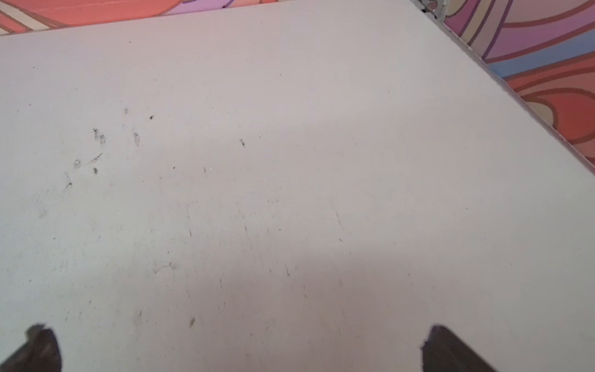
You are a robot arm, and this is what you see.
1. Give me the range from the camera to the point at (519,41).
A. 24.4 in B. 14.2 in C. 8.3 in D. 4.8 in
B.
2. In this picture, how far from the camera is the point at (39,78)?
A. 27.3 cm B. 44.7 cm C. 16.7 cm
A.
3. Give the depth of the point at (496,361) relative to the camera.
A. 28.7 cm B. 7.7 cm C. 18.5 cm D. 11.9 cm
C.
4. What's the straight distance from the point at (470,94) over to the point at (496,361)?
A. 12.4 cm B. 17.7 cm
B.
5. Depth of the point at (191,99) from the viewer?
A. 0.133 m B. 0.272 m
B.
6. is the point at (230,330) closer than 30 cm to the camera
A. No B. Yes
B.
